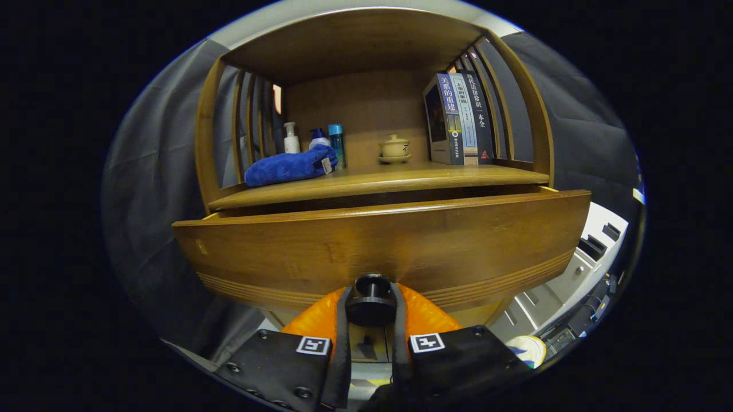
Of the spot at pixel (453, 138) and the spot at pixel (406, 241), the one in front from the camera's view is the spot at pixel (406, 241).
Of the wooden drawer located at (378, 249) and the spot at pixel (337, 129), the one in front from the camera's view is the wooden drawer located at (378, 249).
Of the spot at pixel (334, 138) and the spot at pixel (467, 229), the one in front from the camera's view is the spot at pixel (467, 229).
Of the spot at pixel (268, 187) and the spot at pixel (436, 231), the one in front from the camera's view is the spot at pixel (436, 231).
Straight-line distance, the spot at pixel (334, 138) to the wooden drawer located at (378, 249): forty-four centimetres.
